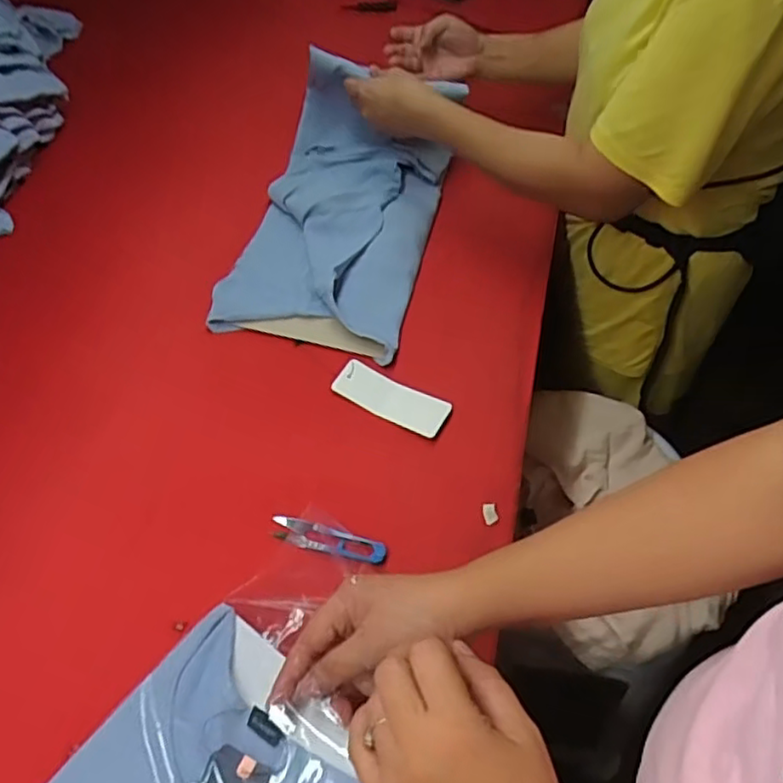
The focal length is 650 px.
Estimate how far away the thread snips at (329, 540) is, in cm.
57.4
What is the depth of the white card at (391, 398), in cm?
66.3
